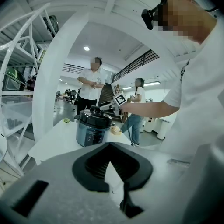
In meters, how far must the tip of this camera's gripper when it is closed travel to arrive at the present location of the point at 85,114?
0.333

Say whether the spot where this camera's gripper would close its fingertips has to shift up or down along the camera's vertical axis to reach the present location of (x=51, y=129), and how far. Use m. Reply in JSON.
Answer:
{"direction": "down", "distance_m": 0.111}

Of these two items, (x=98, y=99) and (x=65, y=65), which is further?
(x=65, y=65)

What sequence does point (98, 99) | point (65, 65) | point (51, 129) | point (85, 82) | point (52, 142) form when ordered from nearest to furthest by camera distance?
1. point (52, 142)
2. point (51, 129)
3. point (85, 82)
4. point (98, 99)
5. point (65, 65)

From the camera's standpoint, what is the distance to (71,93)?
4.754 meters

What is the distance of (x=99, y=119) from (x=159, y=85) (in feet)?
12.833

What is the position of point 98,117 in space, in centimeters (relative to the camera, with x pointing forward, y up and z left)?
(39.6, -3.4, 8.1)

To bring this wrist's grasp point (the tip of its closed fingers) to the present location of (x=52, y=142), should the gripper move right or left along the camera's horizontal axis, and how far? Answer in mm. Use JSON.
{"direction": "left", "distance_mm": 404}

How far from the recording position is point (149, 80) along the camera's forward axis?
3254 mm

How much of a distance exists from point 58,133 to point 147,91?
440.9 cm

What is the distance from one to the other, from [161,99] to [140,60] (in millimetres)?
2280

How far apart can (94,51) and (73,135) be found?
739.8 centimetres

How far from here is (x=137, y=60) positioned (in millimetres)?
3111

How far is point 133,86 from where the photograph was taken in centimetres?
486.0

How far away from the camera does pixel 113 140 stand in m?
0.633

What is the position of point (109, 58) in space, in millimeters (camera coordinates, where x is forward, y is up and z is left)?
(5450, 5305, 118)

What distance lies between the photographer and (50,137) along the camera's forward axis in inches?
14.19

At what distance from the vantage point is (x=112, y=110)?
0.506m

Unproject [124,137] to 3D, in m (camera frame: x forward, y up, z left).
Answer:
(0.762, -0.307, -0.152)

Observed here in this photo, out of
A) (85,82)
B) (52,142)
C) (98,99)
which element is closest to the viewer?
(52,142)

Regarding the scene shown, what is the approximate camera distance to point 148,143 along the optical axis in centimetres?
179.1

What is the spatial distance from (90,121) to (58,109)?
126.03 inches

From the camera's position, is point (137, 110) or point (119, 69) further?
point (119, 69)

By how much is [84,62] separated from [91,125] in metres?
7.411

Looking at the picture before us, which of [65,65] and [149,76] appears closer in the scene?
[149,76]

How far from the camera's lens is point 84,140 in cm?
37.3

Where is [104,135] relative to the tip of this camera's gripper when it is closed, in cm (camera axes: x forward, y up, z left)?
(29.8, -9.9, 4.8)
